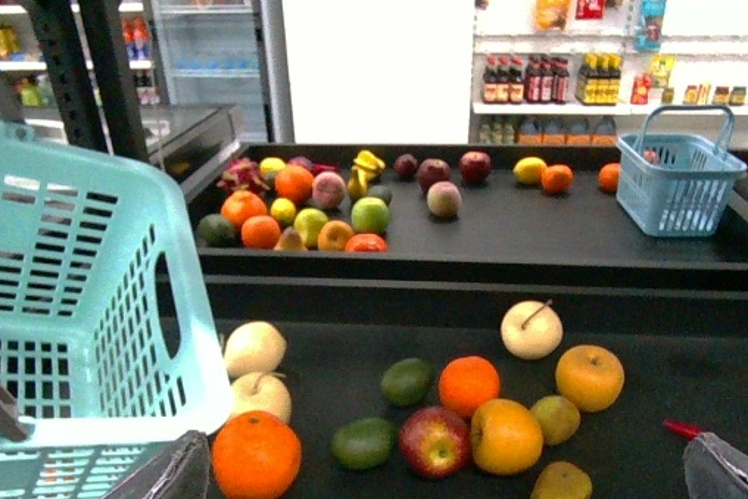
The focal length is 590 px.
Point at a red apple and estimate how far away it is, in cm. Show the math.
Pixel: (435, 433)
Edge pixels: (399, 442), (470, 442)
Apparent size = 470 - 399 = 71 px
Real size ≈ 7.7 cm
Depth = focal length · real size / apparent size = 590 · 7.7 / 71 = 64.0 cm
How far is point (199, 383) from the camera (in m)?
0.415
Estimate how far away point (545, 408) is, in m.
0.704
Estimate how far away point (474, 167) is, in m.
1.458
